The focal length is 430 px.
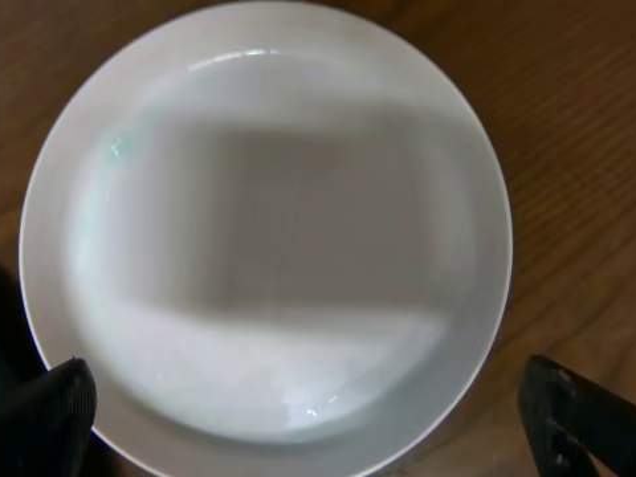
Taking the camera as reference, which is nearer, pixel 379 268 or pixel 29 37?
pixel 379 268

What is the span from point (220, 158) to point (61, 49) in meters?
0.112

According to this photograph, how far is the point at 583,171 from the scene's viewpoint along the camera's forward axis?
18.5 centimetres

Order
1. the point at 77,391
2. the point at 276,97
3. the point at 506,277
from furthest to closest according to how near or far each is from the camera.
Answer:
the point at 276,97, the point at 506,277, the point at 77,391

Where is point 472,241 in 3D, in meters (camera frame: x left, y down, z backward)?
(-0.061, 0.001, -0.173)

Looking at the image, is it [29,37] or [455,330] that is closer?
[455,330]

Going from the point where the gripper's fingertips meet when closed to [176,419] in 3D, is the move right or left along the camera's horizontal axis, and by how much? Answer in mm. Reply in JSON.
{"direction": "left", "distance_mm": 52}

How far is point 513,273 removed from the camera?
0.180 metres

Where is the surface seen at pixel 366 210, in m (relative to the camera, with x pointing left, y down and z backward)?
(-0.021, -0.012, -0.186)

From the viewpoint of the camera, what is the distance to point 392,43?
170mm

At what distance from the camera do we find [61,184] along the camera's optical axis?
0.578 feet

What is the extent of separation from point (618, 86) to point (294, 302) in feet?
0.551

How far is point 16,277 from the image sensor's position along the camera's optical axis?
19.6cm

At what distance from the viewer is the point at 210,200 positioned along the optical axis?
0.191 metres

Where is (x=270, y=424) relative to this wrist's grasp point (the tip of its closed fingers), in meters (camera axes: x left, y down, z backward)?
(0.014, 0.040, -0.077)

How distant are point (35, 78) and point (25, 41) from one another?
0.077 feet

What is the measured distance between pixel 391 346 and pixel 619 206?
11.0 cm

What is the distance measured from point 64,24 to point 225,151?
121 millimetres

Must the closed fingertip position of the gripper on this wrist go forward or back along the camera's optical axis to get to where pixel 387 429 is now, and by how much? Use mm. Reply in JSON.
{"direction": "forward", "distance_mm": 64}

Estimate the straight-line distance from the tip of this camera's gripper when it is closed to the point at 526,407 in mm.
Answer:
50

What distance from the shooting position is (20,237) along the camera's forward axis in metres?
0.165

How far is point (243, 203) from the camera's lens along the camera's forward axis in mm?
190

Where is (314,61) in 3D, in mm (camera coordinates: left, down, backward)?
(2, -77, -186)

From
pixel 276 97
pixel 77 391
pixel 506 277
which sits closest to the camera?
pixel 77 391

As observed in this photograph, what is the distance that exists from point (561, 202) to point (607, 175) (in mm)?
22

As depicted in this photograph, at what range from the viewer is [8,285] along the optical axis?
0.641 feet

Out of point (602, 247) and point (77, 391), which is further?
point (602, 247)
